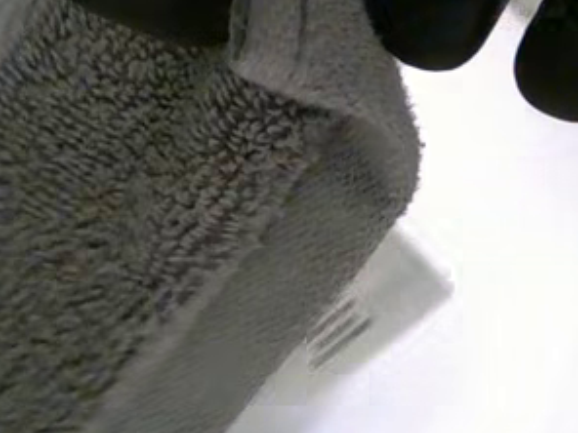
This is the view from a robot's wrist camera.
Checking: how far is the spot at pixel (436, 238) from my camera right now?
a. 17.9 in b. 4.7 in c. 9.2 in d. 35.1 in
a
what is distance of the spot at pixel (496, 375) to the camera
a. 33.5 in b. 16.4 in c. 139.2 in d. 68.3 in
b
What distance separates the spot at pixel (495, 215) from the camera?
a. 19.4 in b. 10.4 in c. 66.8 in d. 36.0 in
a
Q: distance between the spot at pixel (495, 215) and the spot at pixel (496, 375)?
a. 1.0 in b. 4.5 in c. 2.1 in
b
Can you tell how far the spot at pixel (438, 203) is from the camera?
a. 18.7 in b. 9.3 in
a
